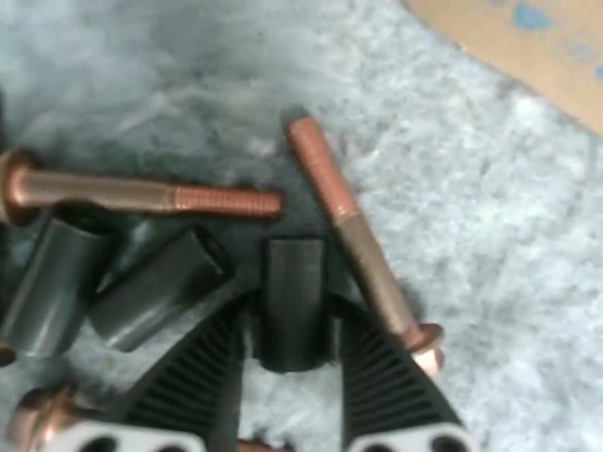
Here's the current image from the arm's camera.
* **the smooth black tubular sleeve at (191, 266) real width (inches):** 0.6
